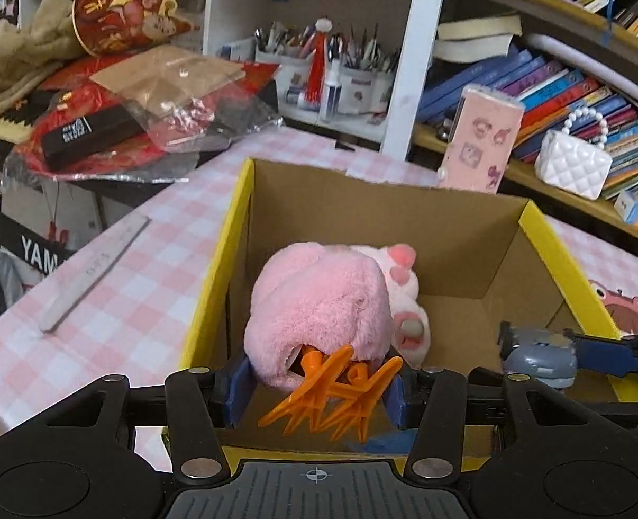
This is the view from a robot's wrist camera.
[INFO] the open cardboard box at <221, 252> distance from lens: 19.6cm.
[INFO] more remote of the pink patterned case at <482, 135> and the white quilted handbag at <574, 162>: The white quilted handbag.
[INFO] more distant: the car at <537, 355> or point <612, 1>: Point <612, 1>.
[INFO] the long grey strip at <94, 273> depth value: 32.5cm.
